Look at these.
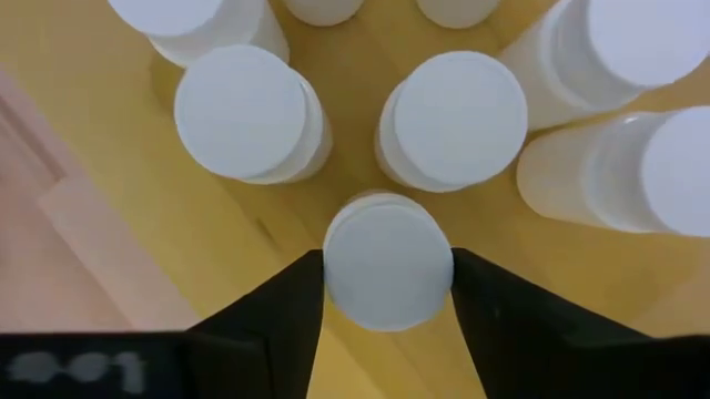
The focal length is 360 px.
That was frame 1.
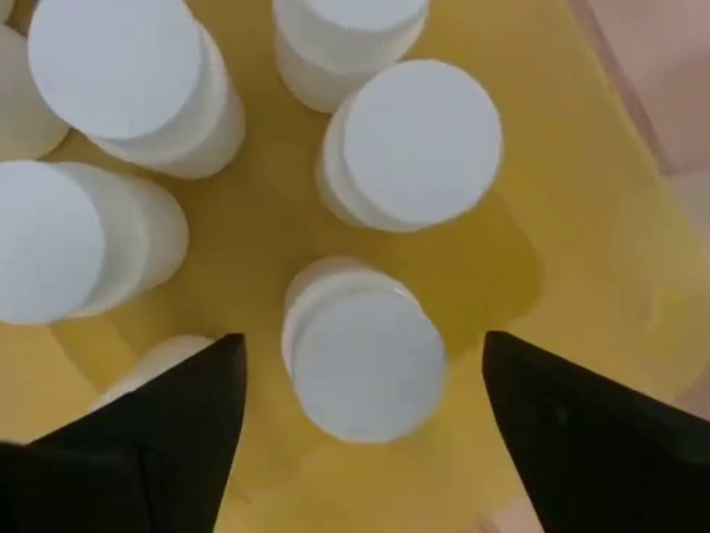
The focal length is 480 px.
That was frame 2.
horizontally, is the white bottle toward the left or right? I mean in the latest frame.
left

